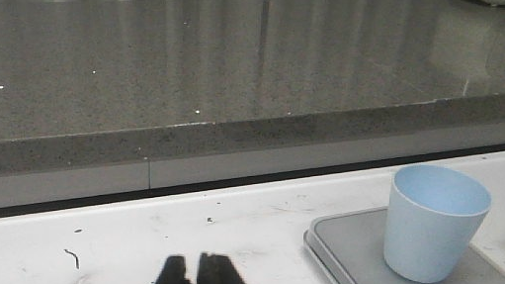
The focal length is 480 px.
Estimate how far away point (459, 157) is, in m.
0.692
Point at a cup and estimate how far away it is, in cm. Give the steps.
Position in the image: (424, 250)
Opposite edges: (419, 281), (447, 168)
Size in the image = √((447 − 419)² + (281 − 168)²) = 116 px
Real size ≈ 10.0 cm
Depth = focal length × real size / size in the image = 480 × 10.0 / 116 = 41.4 cm
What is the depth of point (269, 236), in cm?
53.1
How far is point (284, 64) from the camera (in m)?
0.727
